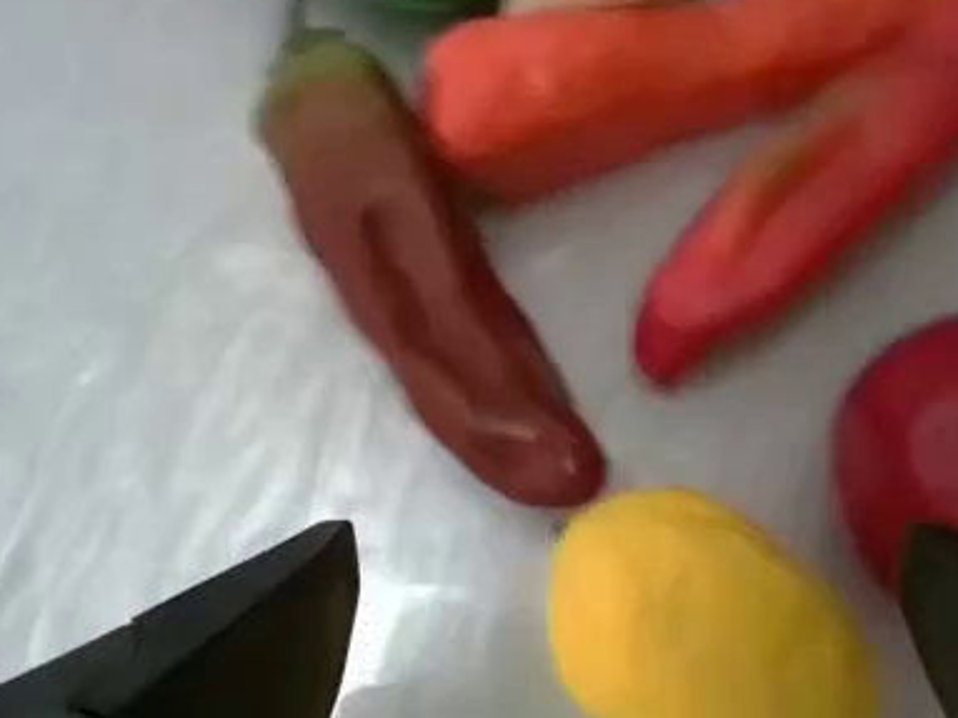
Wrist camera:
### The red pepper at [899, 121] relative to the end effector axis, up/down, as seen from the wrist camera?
up: 5.7 cm

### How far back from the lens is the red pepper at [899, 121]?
18.2 cm

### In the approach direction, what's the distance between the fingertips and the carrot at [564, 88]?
10.5 cm

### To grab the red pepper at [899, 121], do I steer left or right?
right

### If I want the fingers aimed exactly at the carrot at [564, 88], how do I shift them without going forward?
left: 0.8 cm and up: 6.4 cm

